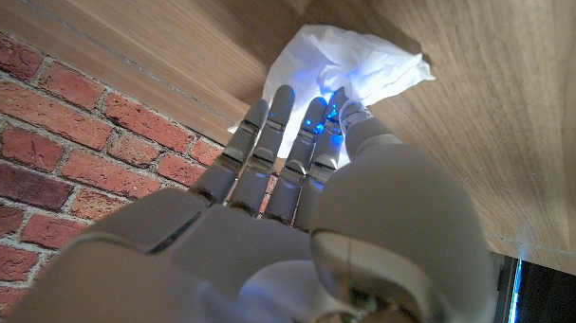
Need to know the nearer one: the spot at [293, 193] or the spot at [157, 116].
[A] the spot at [157, 116]
[B] the spot at [293, 193]
Answer:
[B] the spot at [293, 193]
Give me the range from the camera to the spot at [79, 144].
[A] 46.3 cm
[B] 68.8 cm
[C] 151.9 cm
[D] 102.2 cm
Answer:
[A] 46.3 cm
Quick one: depth of the spot at [223, 229]?
[A] 3.4 cm
[B] 6.6 cm
Answer:
[B] 6.6 cm
Of the spot at [169, 74] and the spot at [488, 110], which has the smaller depth?
[A] the spot at [488, 110]
[B] the spot at [169, 74]
Answer:
[A] the spot at [488, 110]
quick q: the spot at [69, 236] under 30 cm from the cam?
[A] No
[B] Yes
Answer:
[A] No
Tell me how far it is between the spot at [169, 74] and the spot at [157, 116].
[A] 30.9 cm
[B] 64.9 cm
[C] 7.0 cm
[D] 14.7 cm
Answer:
[A] 30.9 cm
